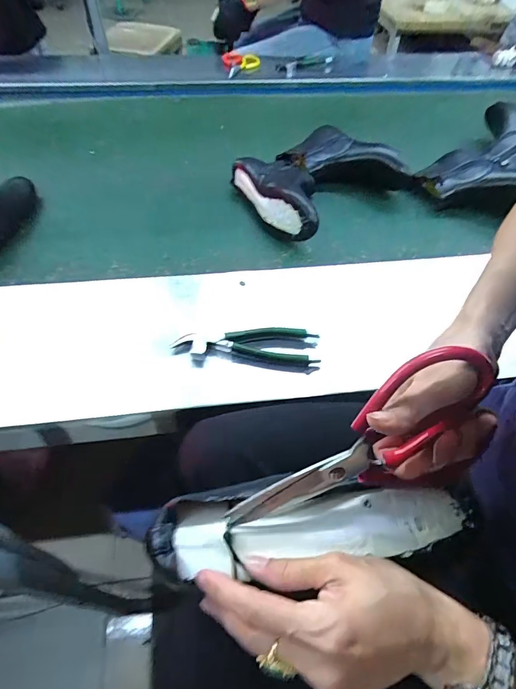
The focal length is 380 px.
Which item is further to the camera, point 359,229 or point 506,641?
point 359,229

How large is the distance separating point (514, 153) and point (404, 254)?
0.406 meters

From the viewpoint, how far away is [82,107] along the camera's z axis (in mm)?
994

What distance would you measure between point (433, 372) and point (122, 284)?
1.551 feet

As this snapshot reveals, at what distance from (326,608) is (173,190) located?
2.560 ft

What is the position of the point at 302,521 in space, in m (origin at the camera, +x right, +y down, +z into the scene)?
(0.032, 0.127, 0.274)

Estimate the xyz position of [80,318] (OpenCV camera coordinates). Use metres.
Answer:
(-0.265, -0.038, 0.569)

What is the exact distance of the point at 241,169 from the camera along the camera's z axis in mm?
730

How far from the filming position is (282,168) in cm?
75.6

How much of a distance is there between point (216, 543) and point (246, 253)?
50.7 cm

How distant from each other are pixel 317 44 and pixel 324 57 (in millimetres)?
66

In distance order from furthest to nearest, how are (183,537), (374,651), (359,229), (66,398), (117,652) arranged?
(117,652) → (359,229) → (66,398) → (183,537) → (374,651)

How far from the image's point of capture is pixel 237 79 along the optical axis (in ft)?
3.425

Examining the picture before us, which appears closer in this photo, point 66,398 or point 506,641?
point 506,641

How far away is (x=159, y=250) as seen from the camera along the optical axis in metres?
0.696

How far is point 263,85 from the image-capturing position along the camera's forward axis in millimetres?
1056

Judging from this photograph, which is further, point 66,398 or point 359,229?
point 359,229

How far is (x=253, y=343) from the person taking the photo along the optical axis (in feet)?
1.706

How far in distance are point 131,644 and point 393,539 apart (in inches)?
38.73

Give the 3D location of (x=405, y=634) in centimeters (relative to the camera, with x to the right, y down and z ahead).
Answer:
(8.1, 15.8, 20.8)

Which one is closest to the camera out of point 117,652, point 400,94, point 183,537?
point 183,537

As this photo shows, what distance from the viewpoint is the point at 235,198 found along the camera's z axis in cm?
74.0

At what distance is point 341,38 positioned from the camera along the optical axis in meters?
1.215
